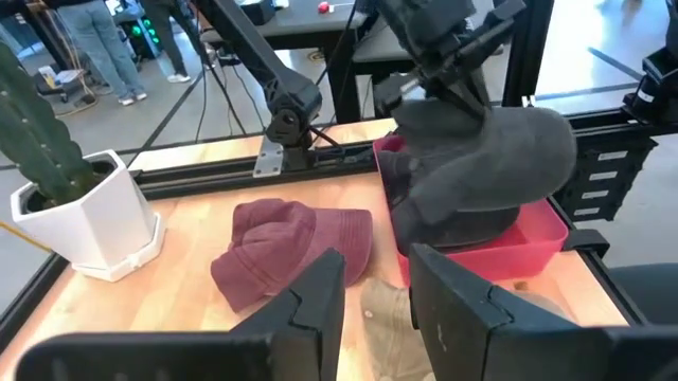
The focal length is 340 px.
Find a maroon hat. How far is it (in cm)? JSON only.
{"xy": [286, 232], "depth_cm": 44.4}
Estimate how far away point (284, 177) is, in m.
0.615
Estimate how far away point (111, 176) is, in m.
0.444
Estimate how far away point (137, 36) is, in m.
4.114
